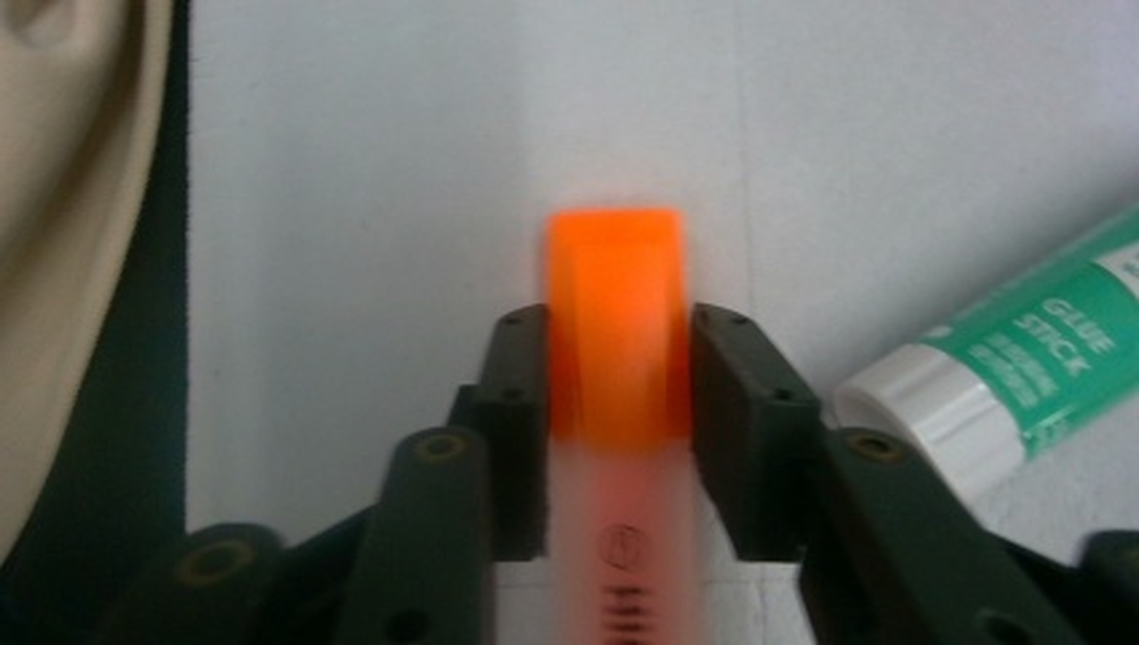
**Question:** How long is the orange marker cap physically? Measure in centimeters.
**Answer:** Around 3.6 cm.

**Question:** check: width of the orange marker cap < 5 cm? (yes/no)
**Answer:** Yes.

